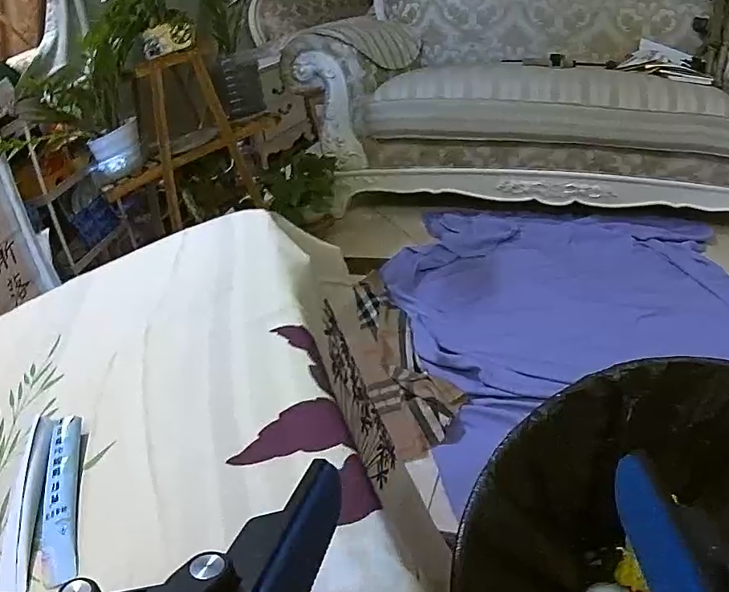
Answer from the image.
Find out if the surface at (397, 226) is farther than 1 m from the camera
yes
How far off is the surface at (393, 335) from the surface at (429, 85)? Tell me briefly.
Estimated: 0.84 m.
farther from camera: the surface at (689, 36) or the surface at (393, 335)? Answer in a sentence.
The surface at (689, 36), it's more distant.
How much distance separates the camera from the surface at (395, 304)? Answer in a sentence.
That's 1.31 m.
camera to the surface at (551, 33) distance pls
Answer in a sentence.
I'd say 1.71 m.
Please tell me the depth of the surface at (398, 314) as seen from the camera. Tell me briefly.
Depth: 1.28 m.
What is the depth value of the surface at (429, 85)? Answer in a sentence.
I'd say 1.50 m.
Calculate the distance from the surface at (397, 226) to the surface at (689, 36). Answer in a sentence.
I get 1.43 m.
